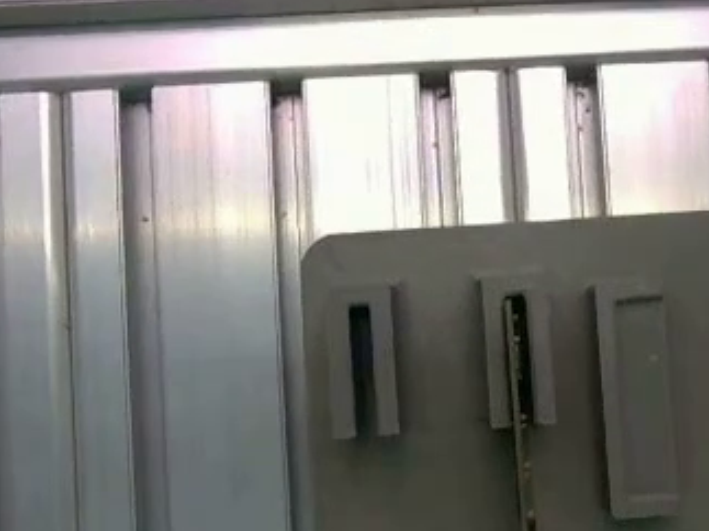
* **range to pixel (345,209):** 23.6 centimetres
* **foreground pick, pixel (73,97) vs pixel (492,413):** pixel (492,413)
* **pixel (672,117) z distance from camera:** 22.8 centimetres
